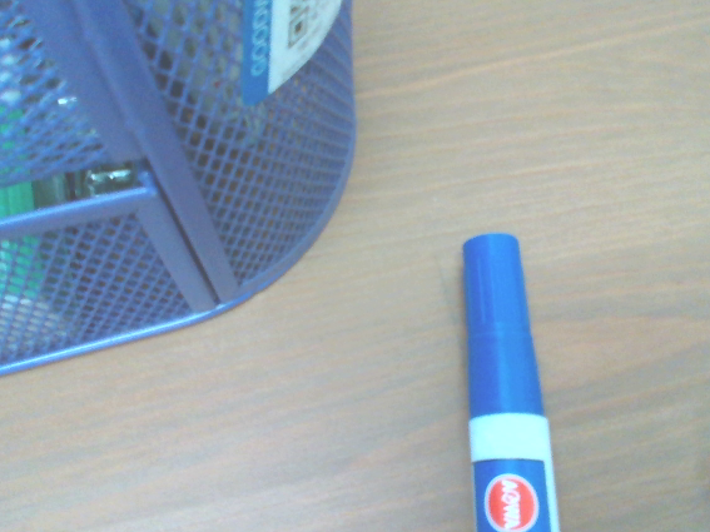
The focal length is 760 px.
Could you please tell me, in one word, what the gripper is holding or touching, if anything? Nothing
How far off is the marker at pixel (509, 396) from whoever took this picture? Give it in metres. around 0.148 metres
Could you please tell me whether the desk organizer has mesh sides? Yes, the desk organizer has mesh sides.
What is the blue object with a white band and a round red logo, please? A marker pen
